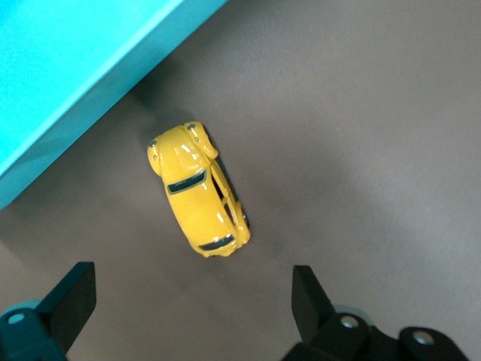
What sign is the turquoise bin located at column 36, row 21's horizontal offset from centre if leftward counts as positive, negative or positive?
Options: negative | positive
positive
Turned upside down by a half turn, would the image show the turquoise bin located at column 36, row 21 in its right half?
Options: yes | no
yes
